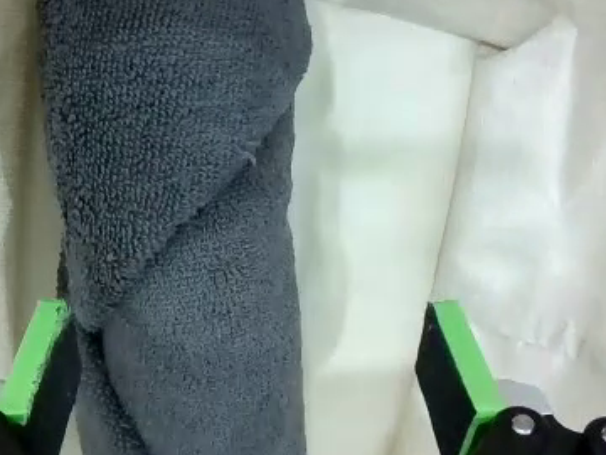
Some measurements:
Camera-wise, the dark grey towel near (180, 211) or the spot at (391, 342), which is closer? the dark grey towel near (180, 211)
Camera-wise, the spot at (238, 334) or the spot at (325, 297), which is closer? the spot at (238, 334)
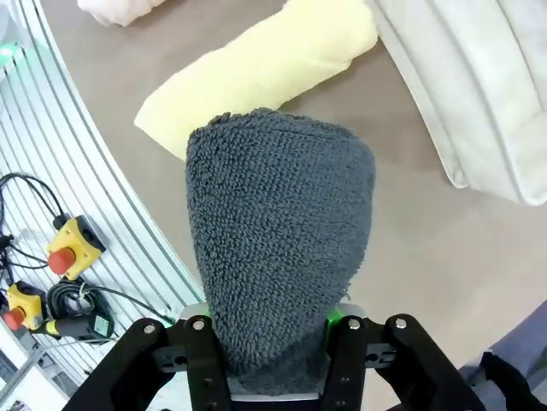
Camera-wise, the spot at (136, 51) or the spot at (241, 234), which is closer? the spot at (241, 234)
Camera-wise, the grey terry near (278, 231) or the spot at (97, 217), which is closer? the grey terry near (278, 231)
